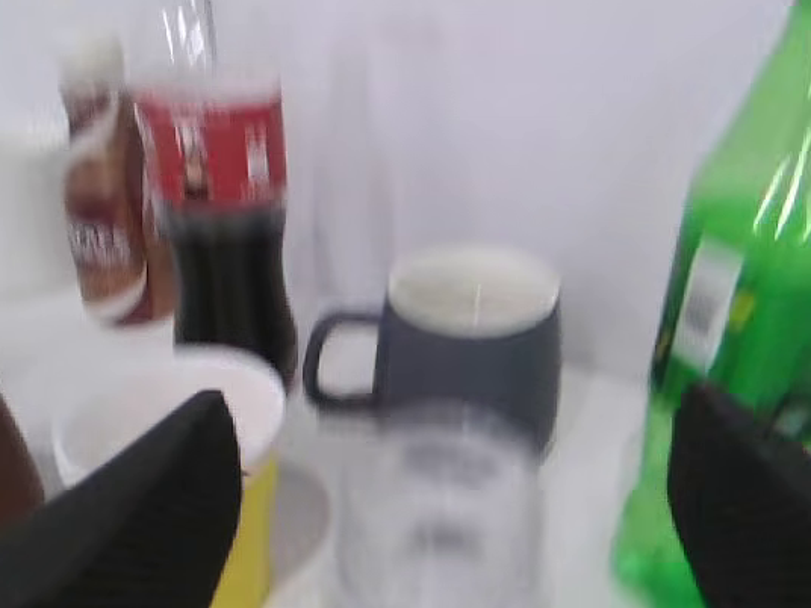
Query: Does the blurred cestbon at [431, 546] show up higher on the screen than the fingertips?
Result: no
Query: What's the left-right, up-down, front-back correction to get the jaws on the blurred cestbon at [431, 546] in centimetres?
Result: left 0.9, then down 15.4, then forward 14.2
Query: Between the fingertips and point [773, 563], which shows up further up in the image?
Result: the fingertips
